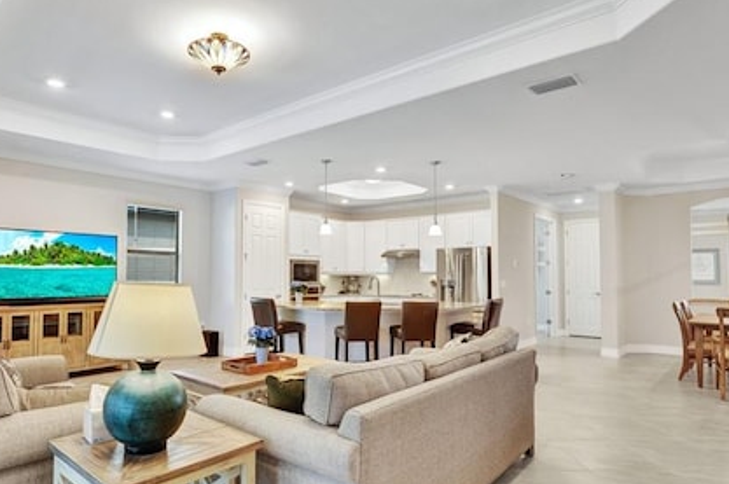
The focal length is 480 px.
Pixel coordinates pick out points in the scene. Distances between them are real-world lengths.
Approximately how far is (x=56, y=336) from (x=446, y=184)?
5.53m

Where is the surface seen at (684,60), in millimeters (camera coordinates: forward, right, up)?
(3444, 2022, 1150)

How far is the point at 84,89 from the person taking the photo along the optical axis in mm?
3939

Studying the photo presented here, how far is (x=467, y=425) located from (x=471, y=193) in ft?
20.0

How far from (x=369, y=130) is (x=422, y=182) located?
2.74 metres

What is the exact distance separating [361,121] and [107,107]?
94.2 inches

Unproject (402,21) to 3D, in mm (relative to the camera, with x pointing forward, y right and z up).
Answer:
(3126, 214, 1353)

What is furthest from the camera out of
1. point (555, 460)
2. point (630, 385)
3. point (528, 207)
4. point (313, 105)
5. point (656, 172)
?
point (528, 207)

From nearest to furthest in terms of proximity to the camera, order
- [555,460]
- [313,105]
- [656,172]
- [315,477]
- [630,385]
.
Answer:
[315,477]
[555,460]
[313,105]
[630,385]
[656,172]

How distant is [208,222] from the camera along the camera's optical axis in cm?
710

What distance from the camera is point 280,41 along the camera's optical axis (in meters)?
3.28

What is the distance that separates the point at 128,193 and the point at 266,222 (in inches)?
80.3

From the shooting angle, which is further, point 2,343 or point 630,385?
point 630,385

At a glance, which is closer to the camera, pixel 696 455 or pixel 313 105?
pixel 696 455

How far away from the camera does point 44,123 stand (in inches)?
175

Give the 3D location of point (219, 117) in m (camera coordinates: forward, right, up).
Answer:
(4.78, -1.48, 1.24)

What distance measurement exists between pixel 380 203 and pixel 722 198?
199 inches

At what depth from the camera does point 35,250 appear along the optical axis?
16.3 feet

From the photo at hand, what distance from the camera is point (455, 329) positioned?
6.24 metres

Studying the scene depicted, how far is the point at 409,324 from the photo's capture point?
5.29 meters

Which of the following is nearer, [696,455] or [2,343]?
[696,455]

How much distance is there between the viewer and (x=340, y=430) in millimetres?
1708

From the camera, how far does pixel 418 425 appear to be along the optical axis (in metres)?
1.97
